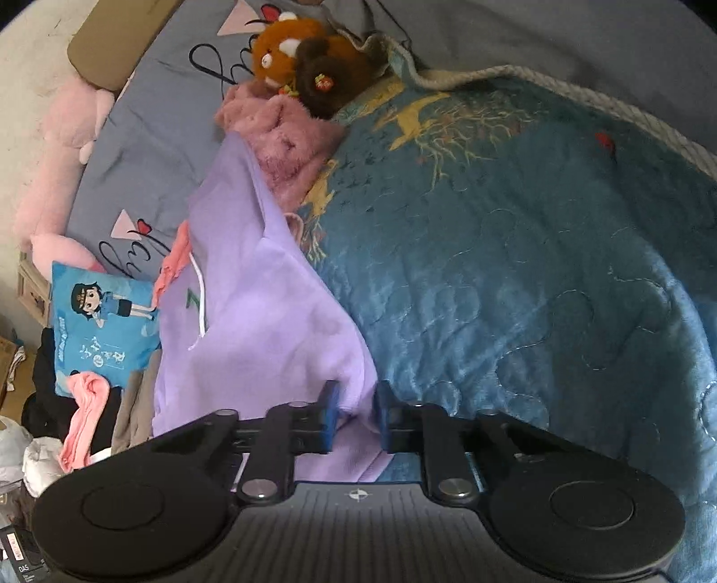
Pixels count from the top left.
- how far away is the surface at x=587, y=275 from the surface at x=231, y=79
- About 752 mm.
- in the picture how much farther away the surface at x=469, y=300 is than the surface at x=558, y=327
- About 38 mm.
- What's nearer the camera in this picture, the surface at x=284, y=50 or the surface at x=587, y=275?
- The surface at x=587, y=275.
